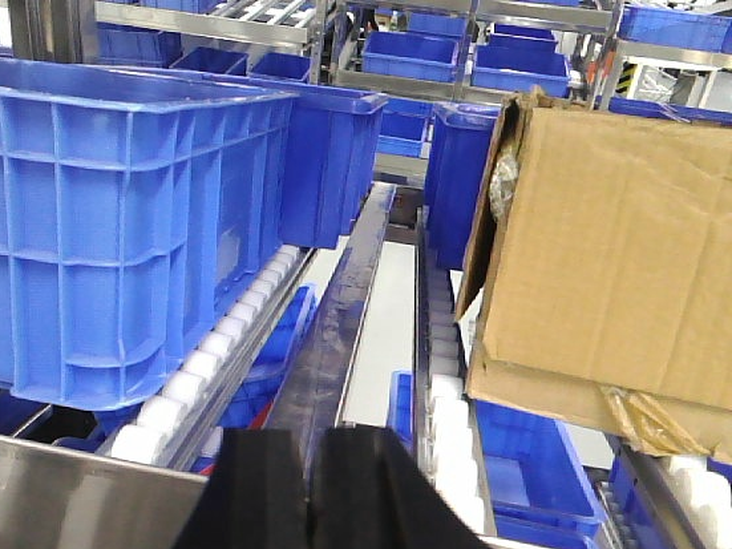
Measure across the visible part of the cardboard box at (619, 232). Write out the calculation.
True size: about 19.4 cm
Endpoints: (585, 426), (640, 118)
Size in the image = sqrt((640 - 585)^2 + (426 - 118)^2) = 313 px
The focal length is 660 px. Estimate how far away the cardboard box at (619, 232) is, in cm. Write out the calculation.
Distance from the camera = focal length * true size / size in the image = 660 * 19.4 / 313 = 40.9 cm
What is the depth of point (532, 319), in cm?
42.3
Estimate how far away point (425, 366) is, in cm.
53.6
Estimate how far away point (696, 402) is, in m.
0.414
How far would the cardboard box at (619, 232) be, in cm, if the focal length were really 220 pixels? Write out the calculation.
Distance from the camera = focal length * true size / size in the image = 220 * 19.4 / 313 = 13.6 cm
